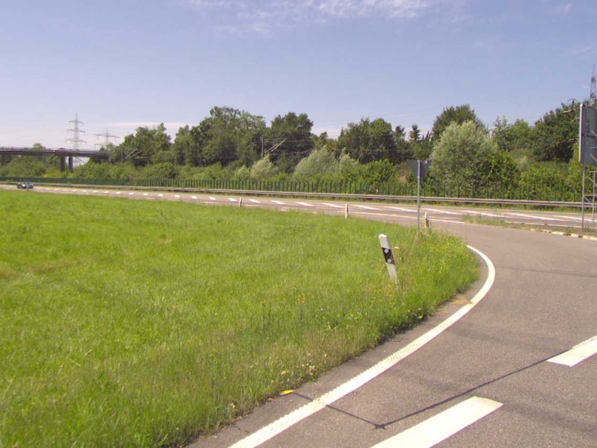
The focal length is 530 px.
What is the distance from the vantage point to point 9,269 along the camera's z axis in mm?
10870

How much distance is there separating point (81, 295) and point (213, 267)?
374 cm

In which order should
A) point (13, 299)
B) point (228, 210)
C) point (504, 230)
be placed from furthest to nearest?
point (228, 210) → point (504, 230) → point (13, 299)

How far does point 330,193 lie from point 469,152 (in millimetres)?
14898

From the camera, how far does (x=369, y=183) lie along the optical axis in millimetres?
52999

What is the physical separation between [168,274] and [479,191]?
40.2 m

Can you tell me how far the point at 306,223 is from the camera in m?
27.4

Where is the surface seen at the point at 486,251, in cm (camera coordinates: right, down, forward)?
(550, 77, 1560)

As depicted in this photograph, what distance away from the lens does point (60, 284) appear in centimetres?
992

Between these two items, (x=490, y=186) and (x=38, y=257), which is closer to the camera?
(x=38, y=257)

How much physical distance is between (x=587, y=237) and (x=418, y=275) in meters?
14.4

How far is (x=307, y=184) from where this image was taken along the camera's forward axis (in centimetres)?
5828

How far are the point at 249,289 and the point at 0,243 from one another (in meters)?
9.42

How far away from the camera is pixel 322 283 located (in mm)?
9874

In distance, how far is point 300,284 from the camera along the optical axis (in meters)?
10.2

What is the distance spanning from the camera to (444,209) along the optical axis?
40657 mm

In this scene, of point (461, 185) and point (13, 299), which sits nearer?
point (13, 299)

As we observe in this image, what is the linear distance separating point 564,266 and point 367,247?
5.66 meters

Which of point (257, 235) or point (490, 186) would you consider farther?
point (490, 186)

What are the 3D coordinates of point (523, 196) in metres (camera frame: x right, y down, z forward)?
(17.88, -2.12, 42.33)

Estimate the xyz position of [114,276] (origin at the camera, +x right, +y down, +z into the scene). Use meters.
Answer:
(-3.87, 1.06, 11.04)

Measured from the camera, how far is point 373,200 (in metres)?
52.3

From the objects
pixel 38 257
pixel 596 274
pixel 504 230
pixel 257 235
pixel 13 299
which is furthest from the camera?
pixel 504 230
